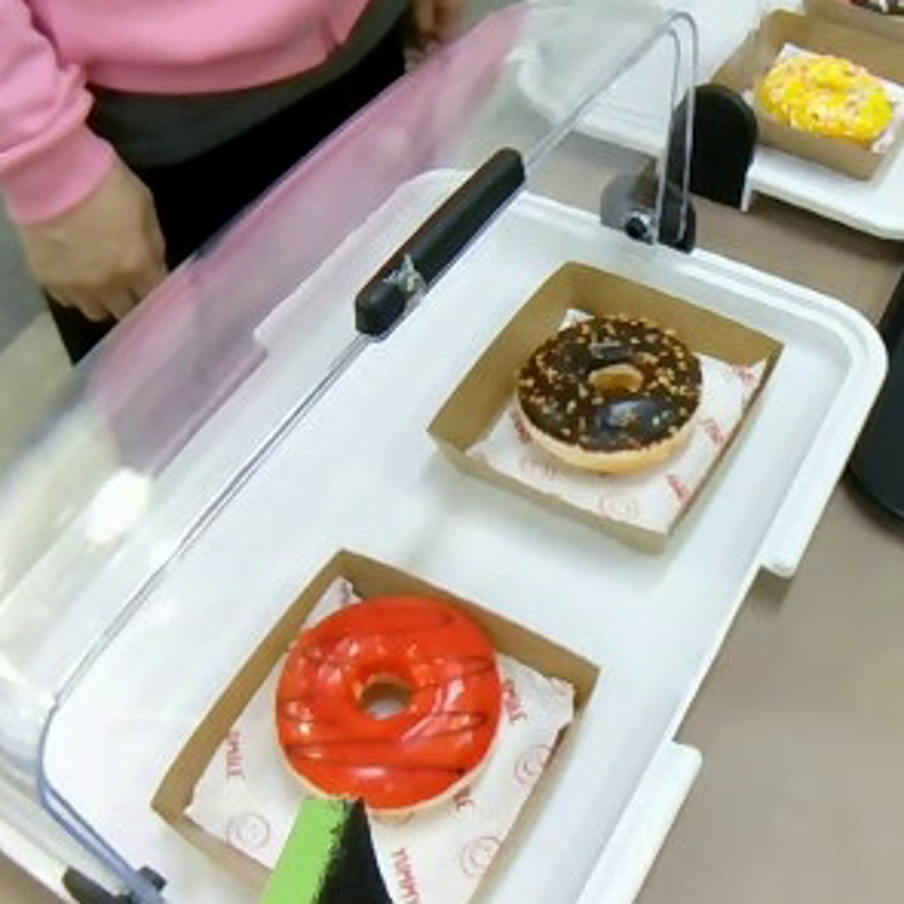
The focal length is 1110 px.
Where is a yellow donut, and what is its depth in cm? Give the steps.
Pixel: (822, 96)
Endpoints: (766, 75), (891, 117)
Apparent size = sqrt((891 - 766)**2 + (117 - 75)**2) = 132 px
Real size ~ 9.0 cm
Depth = focal length * real size / apparent size = 1110 * 9.0 / 132 = 75.7 cm
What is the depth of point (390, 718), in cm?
42.8
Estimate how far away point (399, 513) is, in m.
0.521
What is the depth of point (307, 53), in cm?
70.5
